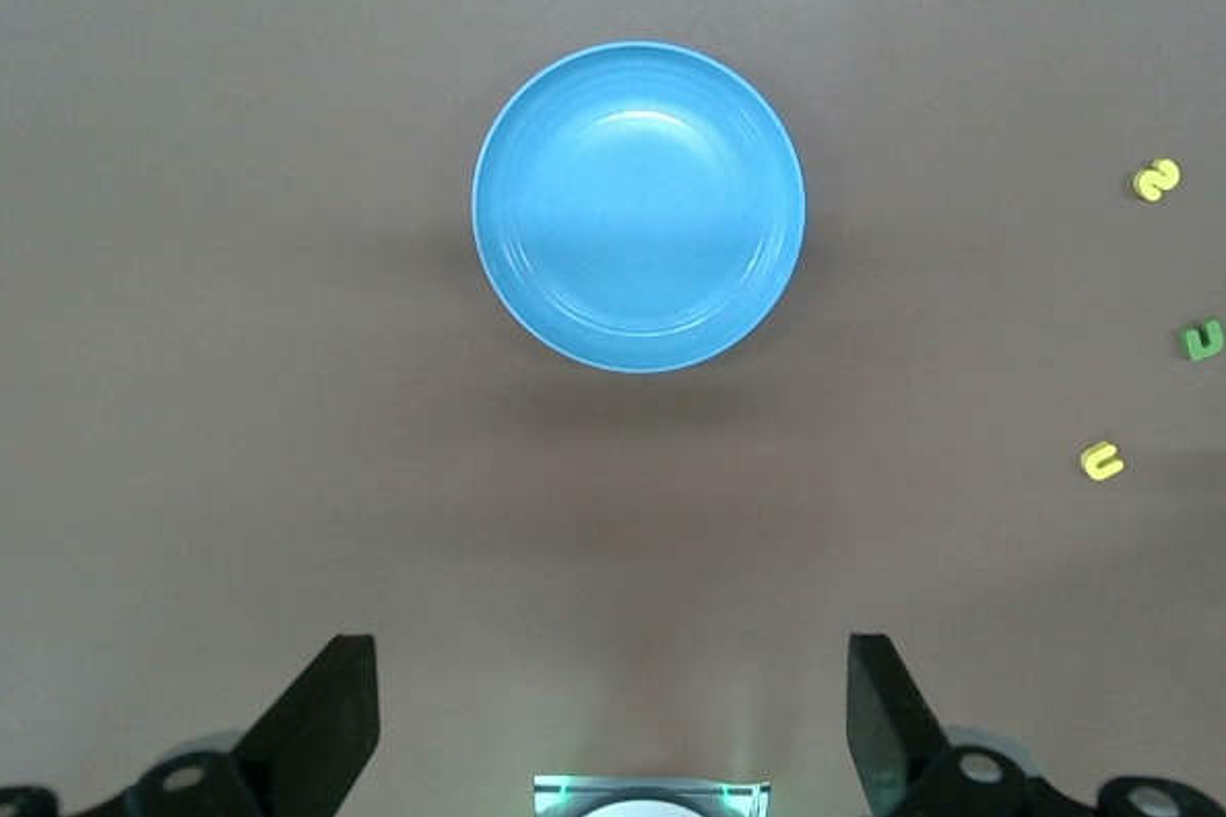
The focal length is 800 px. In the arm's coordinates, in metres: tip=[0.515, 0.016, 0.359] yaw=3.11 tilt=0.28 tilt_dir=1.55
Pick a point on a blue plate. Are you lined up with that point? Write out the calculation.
Blue plate: at (638, 207)
Spot straight below the gripper: (644, 245)
Error right in the image: about -0.003 m
Error up in the image: about 0.024 m
Image right, in the arm's axes = (cos(yaw), sin(yaw)) = (cos(3.11), sin(3.11)) = (-1.000, 0.032)
Image up, in the arm's axes = (-sin(yaw), cos(yaw)) = (-0.032, -1.000)
Move = error right * image right + error up * image up = -0.003 * (-1.000, 0.032) + 0.024 * (-0.032, -1.000) = (0.002, -0.024) m
New position = tip + move = (0.515, 0.016) + (0.002, -0.024) = (0.517, -0.008) m
Distance to move = sqrt(0.002^2 + (-0.024)^2) = 0.024 m
Lined up (within 0.02 m)? 0.024 >= 0.02, so no
